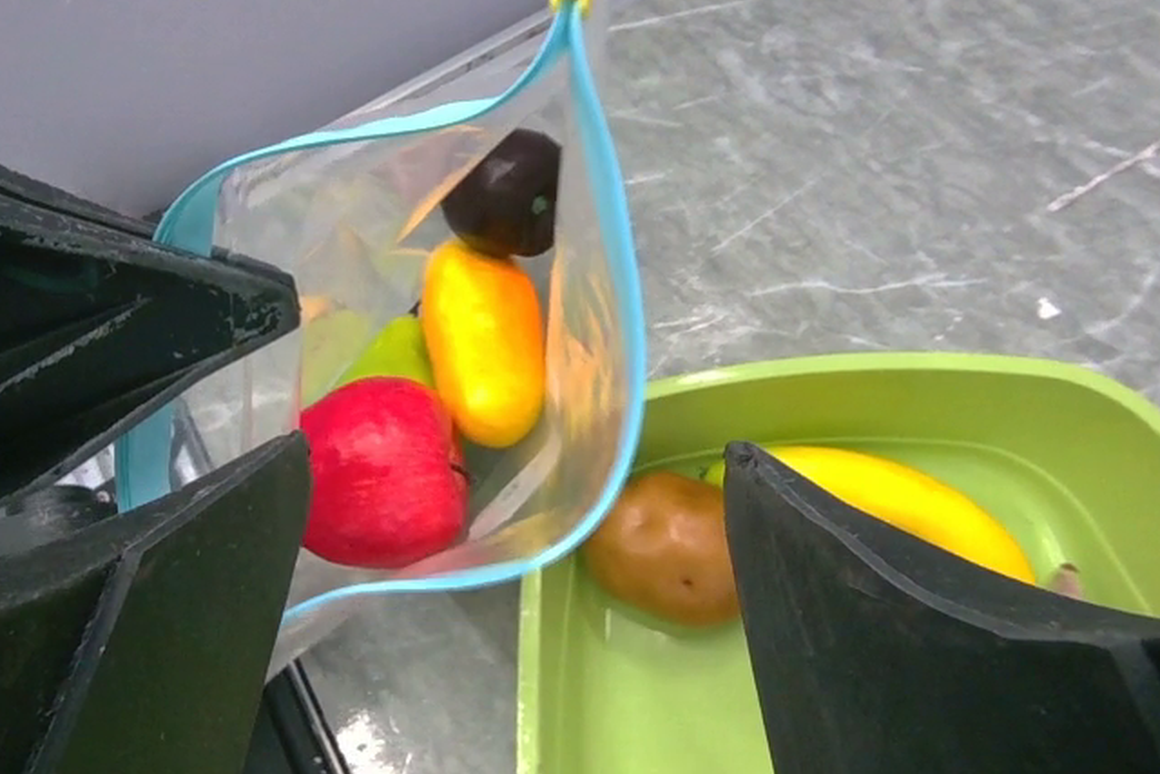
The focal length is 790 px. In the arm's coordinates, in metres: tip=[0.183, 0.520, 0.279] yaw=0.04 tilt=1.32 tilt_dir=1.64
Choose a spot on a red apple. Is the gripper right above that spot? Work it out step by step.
Red apple: pixel (385, 459)
Going straight down, the gripper lands at: (594, 623)
Gap right in the image ≈ -0.066 m
Gap up in the image ≈ 0.043 m
Image right, in the arm's axes = (cos(yaw), sin(yaw)) = (cos(0.04), sin(0.04)) = (0.999, 0.040)
Image up, in the arm's axes = (-sin(yaw), cos(yaw)) = (-0.040, 0.999)
Move = gap right * image right + gap up * image up = -0.066 * (0.999, 0.040) + 0.043 * (-0.040, 0.999) = (-0.068, 0.040) m
New position = tip + move = (0.183, 0.520) + (-0.068, 0.040) = (0.115, 0.560) m
Length of the move = sqrt((-0.068)^2 + 0.040^2) = 0.079 m
Lined up (within 0.02 m)? 0.079 >= 0.02, so no
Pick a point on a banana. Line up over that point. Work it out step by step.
Banana: pixel (892, 492)
Going straight down, the gripper lands at: (594, 623)
Gap right in the image ≈ 0.140 m
Gap up in the image ≈ 0.051 m
Image right, in the arm's axes = (cos(yaw), sin(yaw)) = (cos(0.04), sin(0.04)) = (0.999, 0.040)
Image up, in the arm's axes = (-sin(yaw), cos(yaw)) = (-0.040, 0.999)
Move = gap right * image right + gap up * image up = 0.140 * (0.999, 0.040) + 0.051 * (-0.040, 0.999) = (0.138, 0.057) m
New position = tip + move = (0.183, 0.520) + (0.138, 0.057) = (0.321, 0.577) m
Length of the move = sqrt(0.138^2 + 0.057^2) = 0.149 m
Already lined up (within 0.02 m)? 0.149 >= 0.02, so no
